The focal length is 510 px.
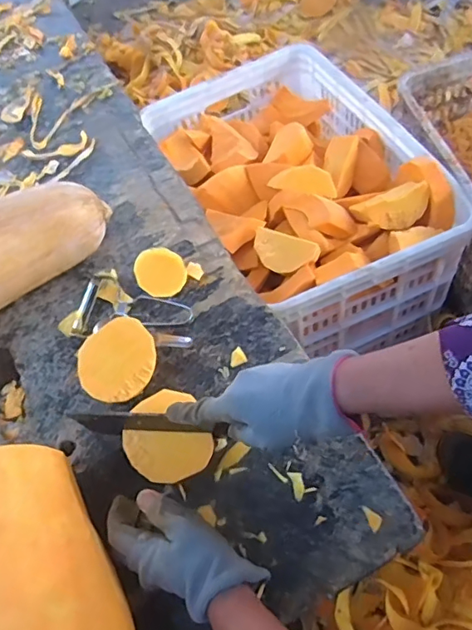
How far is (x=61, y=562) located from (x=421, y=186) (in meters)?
0.626

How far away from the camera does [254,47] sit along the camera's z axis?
1302 millimetres

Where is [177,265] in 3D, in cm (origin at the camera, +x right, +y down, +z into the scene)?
(-7.4, -6.2, 66.9)

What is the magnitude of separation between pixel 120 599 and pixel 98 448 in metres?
0.180

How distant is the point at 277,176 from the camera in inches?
30.35

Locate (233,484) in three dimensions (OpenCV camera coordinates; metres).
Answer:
(-0.002, 0.172, 0.512)

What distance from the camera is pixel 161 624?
43.9 centimetres

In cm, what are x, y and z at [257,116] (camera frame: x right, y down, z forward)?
(3.9, -35.0, 94.7)

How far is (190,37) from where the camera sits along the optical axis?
129.4 centimetres

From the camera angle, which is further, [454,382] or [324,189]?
[324,189]

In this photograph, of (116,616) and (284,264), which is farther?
(284,264)

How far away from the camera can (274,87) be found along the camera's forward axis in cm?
99.8

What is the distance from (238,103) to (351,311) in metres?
0.689

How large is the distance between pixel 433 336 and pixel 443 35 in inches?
47.82

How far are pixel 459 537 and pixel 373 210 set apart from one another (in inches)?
18.67

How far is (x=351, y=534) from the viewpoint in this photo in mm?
462

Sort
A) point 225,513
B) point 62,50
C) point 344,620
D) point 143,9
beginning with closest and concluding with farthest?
point 225,513 < point 344,620 < point 62,50 < point 143,9

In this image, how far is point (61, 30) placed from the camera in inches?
42.31

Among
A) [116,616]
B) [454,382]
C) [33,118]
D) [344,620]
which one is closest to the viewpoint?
[454,382]

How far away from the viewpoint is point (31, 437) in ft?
1.902

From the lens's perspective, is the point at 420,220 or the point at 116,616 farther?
the point at 420,220

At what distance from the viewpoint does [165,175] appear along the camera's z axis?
809mm

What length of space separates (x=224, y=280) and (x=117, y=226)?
0.629 feet
